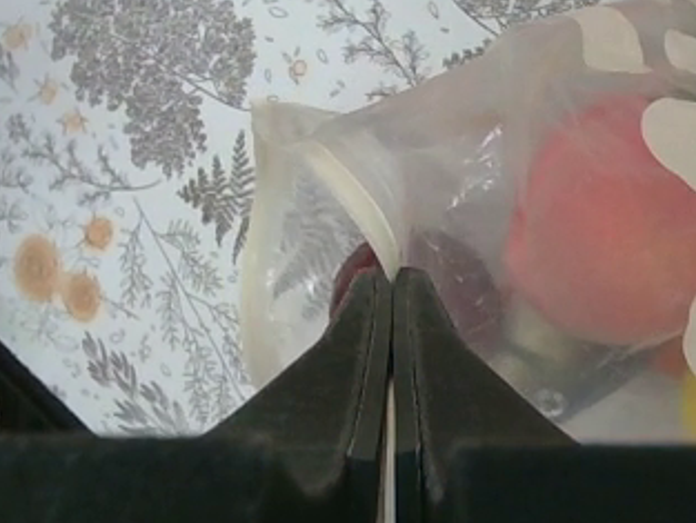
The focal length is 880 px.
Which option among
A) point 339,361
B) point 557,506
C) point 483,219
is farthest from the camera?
point 483,219

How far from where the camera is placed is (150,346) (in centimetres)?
48.9

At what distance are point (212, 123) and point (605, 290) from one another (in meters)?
0.320

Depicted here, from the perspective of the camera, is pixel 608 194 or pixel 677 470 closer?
pixel 677 470

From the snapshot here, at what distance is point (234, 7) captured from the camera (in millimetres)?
447

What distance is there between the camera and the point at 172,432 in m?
0.484

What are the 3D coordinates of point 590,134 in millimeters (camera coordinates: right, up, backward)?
(51, 27, -180)

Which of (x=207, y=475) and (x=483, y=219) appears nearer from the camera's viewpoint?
(x=207, y=475)

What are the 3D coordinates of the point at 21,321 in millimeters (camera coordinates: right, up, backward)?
(-196, -35, -544)

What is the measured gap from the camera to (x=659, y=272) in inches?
6.93

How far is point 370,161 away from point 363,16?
0.261 metres

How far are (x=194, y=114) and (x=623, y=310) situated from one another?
1.092 ft

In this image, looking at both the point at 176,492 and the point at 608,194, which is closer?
the point at 176,492

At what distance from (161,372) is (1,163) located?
176 millimetres

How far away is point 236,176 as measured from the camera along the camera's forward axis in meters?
0.452

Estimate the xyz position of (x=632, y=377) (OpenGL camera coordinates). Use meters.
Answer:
(0.058, -0.023, -0.176)

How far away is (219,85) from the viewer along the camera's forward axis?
45.5 cm

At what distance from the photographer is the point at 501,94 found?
187 millimetres

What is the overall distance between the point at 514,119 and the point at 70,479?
0.158 meters

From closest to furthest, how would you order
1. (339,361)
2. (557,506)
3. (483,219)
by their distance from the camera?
(557,506), (339,361), (483,219)

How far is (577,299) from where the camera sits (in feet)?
0.563

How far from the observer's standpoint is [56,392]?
0.530 m

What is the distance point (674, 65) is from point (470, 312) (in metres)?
0.089
